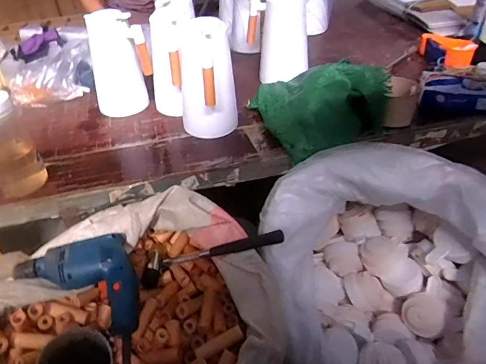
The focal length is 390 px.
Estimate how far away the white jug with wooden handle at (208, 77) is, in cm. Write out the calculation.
Edge pixels: (204, 16), (212, 139)
True span across the view ≈ 27.7 cm
Apparent span = √((212 - 204)² + (139 - 16)²) = 123 px
Distance from the camera = focal length · true span / apparent span = 390 · 27.7 / 123 = 87.8 cm
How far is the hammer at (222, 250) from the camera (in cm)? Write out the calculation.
Edge pixels: (140, 280), (281, 230)
True span across the view ≈ 26.9 cm
Apparent span = √((281 - 140)² + (280 - 230)²) = 150 px
Distance from the camera = focal length · true span / apparent span = 390 · 26.9 / 150 = 69.9 cm
